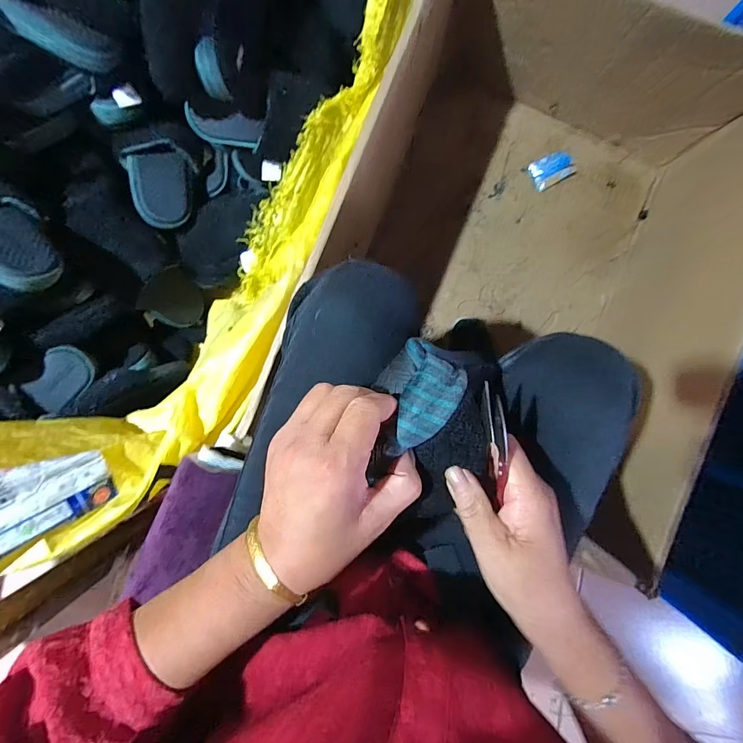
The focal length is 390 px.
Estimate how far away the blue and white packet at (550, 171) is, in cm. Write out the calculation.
Edge pixels: (530, 179), (572, 158)
Physical span ≈ 8.7 cm
Span in pixels = √((572 − 530)² + (179 − 158)²) = 47 px
Depth = focal length × physical span ÷ span in pixels = 390 × 8.7 ÷ 47 = 72.2 cm
